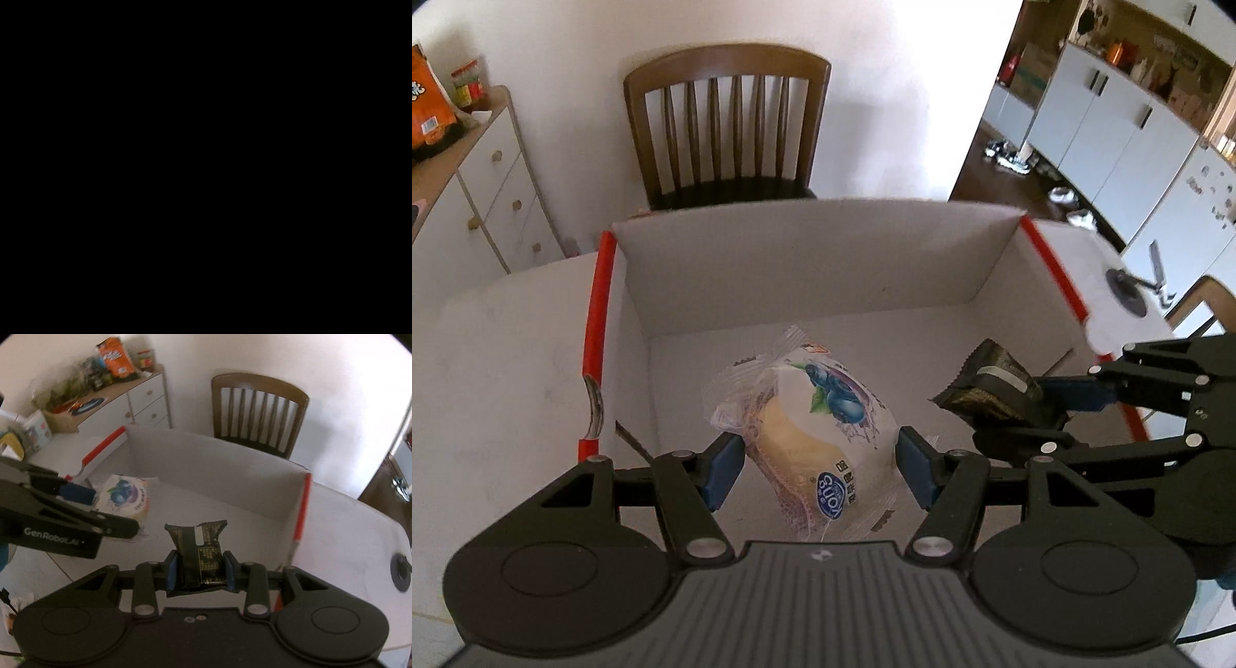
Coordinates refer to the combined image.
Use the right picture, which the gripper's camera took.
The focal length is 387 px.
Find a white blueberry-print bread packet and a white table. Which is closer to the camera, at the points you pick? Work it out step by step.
White blueberry-print bread packet: at (819, 426), depth ≈ 13.3 cm
White table: at (500, 370), depth ≈ 23.3 cm
Depths: 13.3 < 23.3
Closer to the camera: white blueberry-print bread packet
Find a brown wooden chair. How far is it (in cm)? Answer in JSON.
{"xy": [737, 129], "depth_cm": 81.1}
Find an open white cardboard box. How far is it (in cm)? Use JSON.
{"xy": [814, 268], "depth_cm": 24.8}
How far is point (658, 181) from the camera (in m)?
0.830
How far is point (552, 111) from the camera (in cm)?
60.0
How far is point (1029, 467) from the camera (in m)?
0.085
